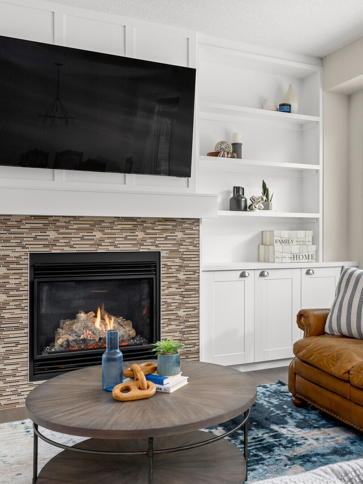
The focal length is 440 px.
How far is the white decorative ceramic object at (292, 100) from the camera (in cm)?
414.8
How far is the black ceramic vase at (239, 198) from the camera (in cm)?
388.7
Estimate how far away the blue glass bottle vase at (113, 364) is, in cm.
191.6
